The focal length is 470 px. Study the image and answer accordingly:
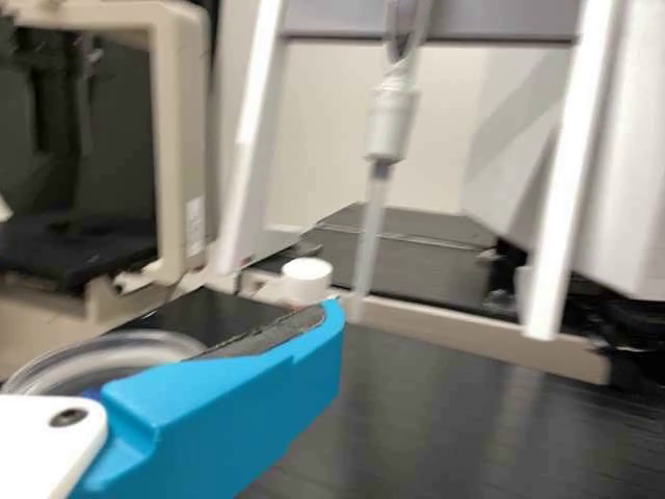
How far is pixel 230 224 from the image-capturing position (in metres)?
0.45

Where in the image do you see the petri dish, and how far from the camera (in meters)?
(105, 359), 0.305 meters

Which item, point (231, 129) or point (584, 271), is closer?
point (584, 271)

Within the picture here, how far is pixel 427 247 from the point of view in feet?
2.11

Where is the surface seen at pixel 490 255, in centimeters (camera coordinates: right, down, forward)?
(21.0, 0.8, 62.0)

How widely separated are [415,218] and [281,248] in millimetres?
362

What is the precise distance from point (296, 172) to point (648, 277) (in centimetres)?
103.1

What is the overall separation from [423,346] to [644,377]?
0.491ft

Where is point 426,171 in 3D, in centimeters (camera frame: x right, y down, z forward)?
(23.6, -19.5, 117.4)

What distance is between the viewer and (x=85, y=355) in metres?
0.30

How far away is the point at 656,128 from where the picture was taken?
12.37 inches

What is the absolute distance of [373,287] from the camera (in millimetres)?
474

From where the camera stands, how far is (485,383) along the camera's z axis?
11.94 inches

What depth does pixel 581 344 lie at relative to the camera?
1.269 ft

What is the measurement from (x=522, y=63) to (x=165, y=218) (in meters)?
0.41

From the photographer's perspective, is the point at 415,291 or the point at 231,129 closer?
the point at 415,291

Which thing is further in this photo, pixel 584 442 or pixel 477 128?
pixel 477 128

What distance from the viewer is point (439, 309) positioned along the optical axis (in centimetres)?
44.2
